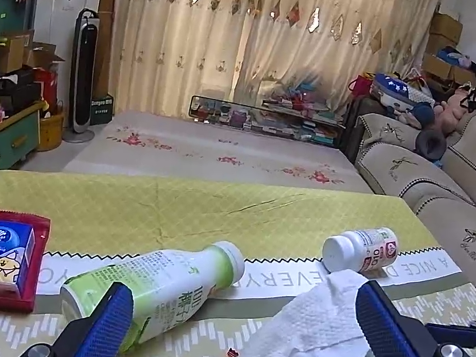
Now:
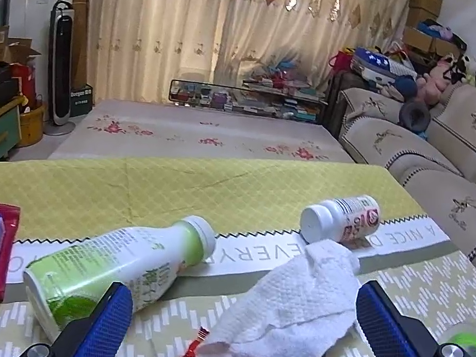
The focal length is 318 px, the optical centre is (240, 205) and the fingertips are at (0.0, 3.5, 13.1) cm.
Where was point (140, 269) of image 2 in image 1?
[176, 292]
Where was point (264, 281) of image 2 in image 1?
[289, 308]
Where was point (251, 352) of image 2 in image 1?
out of view
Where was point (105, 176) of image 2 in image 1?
[136, 194]
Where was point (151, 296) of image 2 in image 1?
[183, 317]
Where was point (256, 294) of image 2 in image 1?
[281, 319]
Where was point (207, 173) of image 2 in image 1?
[235, 198]
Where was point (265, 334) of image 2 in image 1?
out of view
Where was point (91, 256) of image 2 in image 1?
[130, 276]
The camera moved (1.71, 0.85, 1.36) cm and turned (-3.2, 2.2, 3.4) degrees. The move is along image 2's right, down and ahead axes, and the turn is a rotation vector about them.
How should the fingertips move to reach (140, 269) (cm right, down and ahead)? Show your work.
In image 1: (176, 292)
Lens distortion: too large to triangulate
Depth by eye ≈ 19.7 cm
Right of the camera ≈ -6.6 cm
Down from the camera ≈ 4.2 cm
Offset = (right, down, depth) − fingertips = (-6.6, 4.2, 19.7) − (0.0, 3.5, 13.1) = (-6.6, 0.7, 6.6) cm
Between the fingers? no
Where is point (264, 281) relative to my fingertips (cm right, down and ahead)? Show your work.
In image 1: (289, 308)
Lens distortion: too large to triangulate
Depth by eye ≈ 24.0 cm
Right of the camera ≈ 1.8 cm
Down from the camera ≈ 5.9 cm
Offset = (right, down, depth) − fingertips = (1.8, 5.9, 24.0) − (0.0, 3.5, 13.1) = (1.8, 2.4, 10.9) cm
Between the fingers? no
